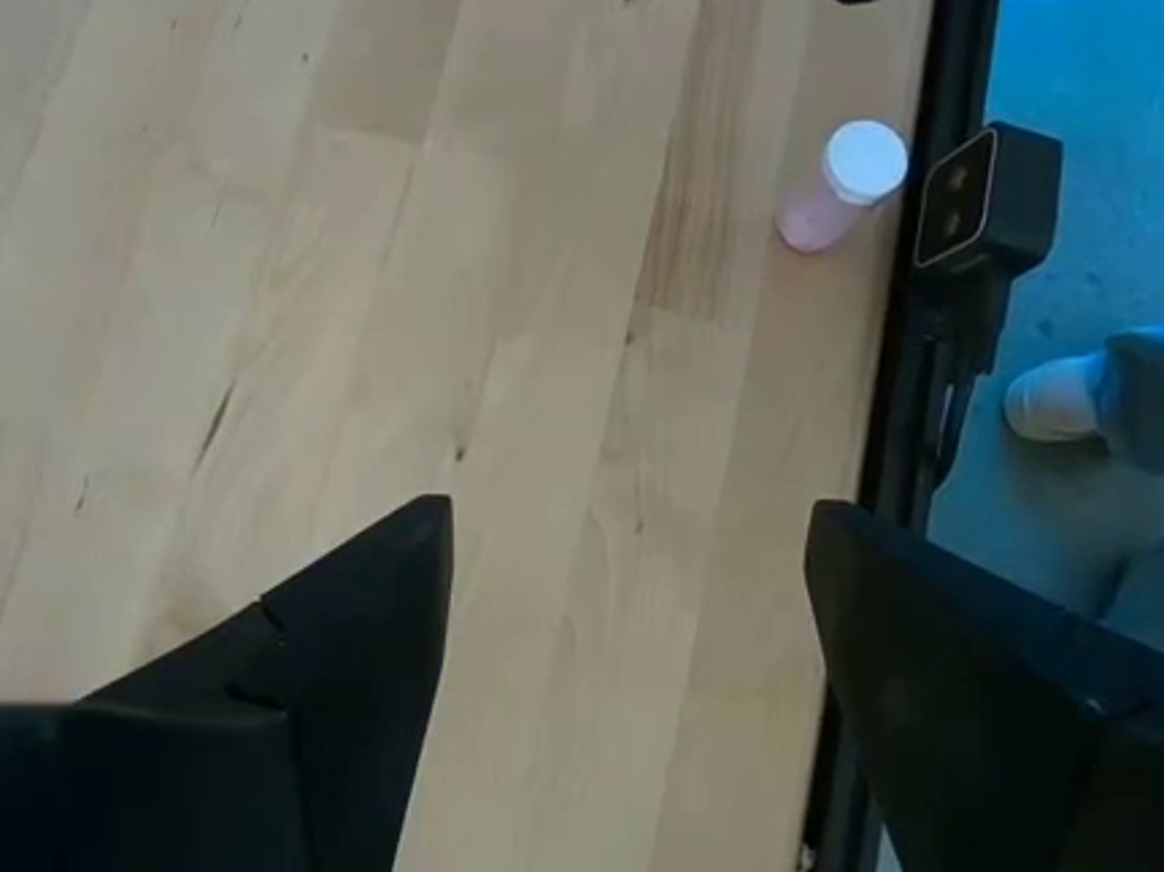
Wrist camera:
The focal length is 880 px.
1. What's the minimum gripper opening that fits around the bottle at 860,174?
2.1 centimetres, roughly.
